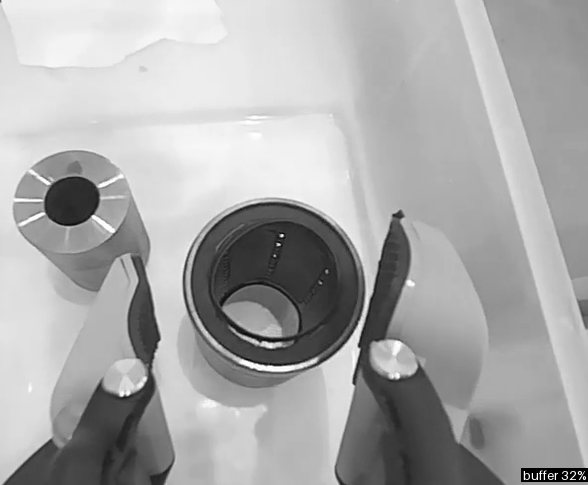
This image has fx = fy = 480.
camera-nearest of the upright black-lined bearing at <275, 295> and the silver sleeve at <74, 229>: The silver sleeve
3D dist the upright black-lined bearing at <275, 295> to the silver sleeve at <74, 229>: 7.8 centimeters
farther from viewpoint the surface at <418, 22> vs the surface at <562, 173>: The surface at <562, 173>
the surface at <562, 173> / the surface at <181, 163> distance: 18.9 centimeters
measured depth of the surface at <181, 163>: 21.9 centimeters
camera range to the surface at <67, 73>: 19.2 centimeters
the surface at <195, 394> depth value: 18.6 centimeters
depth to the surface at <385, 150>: 19.9 centimeters
